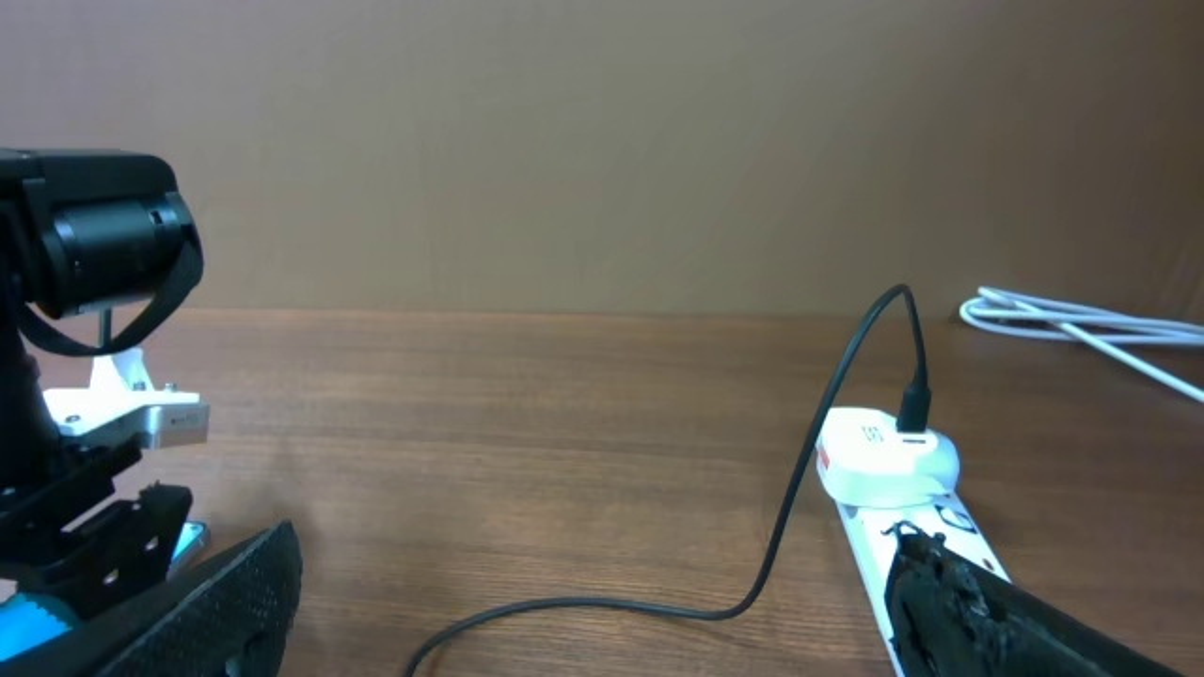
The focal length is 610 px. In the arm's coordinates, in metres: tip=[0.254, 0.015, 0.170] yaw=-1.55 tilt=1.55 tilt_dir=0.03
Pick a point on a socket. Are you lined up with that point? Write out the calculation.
Socket: at (885, 461)
Spot straight below the gripper: below the picture
Error right in the picture ≈ 0.152 m
Error up in the picture ≈ 0.196 m
Picture right, in the arm's axes = (cos(yaw), sin(yaw)) = (cos(-1.55), sin(-1.55)) = (0.021, -1.000)
Picture up, in the arm's axes = (-sin(yaw), cos(yaw)) = (1.000, 0.021)
Move = error right * picture right + error up * picture up = 0.152 * (0.021, -1.000) + 0.196 * (1.000, 0.021) = (0.199, -0.148) m
Target = tip + move = (0.254, 0.015) + (0.199, -0.148) = (0.453, -0.133) m
Length of the move = sqrt(0.199^2 + (-0.148)^2) = 0.248 m
Lined up (within 0.02 m)? 0.248 >= 0.02, so no
